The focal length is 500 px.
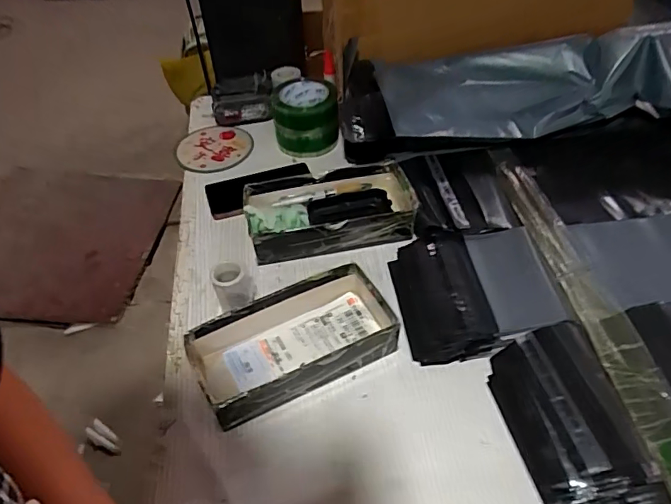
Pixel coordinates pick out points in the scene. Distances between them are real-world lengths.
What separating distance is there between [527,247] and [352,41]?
566mm

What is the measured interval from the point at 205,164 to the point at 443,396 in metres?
0.527

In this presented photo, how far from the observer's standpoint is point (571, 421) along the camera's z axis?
47.1 cm

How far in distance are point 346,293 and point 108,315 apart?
1.292 meters

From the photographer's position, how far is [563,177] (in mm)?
825

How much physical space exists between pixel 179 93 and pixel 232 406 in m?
1.552

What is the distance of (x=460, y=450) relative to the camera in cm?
48.5

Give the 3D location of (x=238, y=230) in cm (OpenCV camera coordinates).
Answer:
(-13.9, -3.0, 70.0)

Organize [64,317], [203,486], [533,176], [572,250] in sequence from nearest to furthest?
[203,486]
[572,250]
[533,176]
[64,317]

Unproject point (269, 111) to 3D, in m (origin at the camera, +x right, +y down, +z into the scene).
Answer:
(-0.118, -0.248, 0.873)

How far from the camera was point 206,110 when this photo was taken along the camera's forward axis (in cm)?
92.8

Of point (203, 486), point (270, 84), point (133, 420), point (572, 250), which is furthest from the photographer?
point (133, 420)

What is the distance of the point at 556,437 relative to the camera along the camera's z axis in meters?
0.466

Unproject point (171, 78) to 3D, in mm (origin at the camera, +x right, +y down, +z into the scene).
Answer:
(-592, -624, 1768)

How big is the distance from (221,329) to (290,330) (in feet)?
0.263

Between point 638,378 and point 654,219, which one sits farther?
point 654,219

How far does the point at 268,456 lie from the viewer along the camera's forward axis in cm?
48.7

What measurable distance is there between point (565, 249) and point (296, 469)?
42.6 centimetres

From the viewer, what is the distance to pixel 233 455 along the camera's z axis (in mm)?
487

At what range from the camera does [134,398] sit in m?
1.406

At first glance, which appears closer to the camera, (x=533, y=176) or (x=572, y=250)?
(x=572, y=250)

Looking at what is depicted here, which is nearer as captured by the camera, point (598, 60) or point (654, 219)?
point (654, 219)

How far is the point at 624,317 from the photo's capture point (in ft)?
1.803
